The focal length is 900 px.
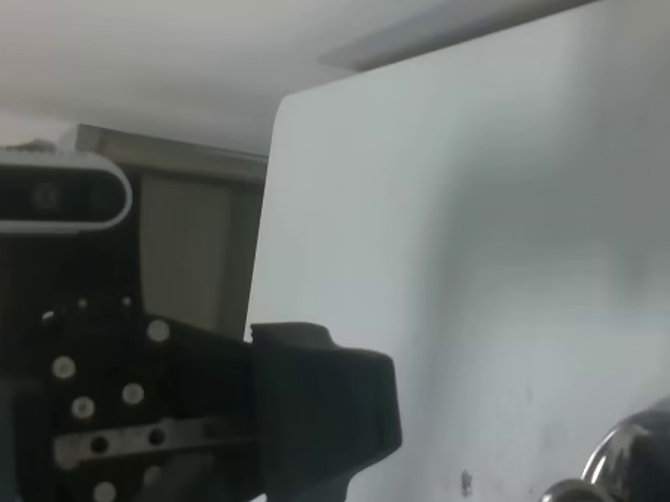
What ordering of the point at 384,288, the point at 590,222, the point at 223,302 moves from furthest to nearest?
1. the point at 223,302
2. the point at 384,288
3. the point at 590,222

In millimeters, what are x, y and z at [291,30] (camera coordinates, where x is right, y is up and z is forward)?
(-26, 135, 560)

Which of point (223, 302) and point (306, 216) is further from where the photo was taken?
point (223, 302)

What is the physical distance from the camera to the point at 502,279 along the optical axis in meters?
0.408

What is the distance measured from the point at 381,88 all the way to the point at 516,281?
0.214 meters

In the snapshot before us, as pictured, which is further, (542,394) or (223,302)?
(223,302)

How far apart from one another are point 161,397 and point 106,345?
0.017 m

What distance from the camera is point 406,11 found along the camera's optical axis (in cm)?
50.2

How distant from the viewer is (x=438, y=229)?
0.473 m

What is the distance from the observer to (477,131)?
44.7 centimetres

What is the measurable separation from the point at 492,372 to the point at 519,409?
0.093 ft

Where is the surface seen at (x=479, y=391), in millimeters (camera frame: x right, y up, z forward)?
(67, -65, 416)

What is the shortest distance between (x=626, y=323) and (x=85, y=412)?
0.660ft

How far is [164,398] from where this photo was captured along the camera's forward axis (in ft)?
0.701

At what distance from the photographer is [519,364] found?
0.387 m

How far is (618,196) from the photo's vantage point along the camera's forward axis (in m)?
0.339

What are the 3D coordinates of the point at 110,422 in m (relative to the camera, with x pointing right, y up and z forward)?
(-0.050, -0.039, 0.208)

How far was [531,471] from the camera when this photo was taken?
1.208ft

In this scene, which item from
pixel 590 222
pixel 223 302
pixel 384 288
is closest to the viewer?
pixel 590 222

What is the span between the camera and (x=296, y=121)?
72.7 cm

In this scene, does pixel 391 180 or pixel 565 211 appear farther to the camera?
pixel 391 180

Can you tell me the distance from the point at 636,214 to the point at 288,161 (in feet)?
1.420

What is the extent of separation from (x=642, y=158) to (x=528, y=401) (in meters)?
0.114
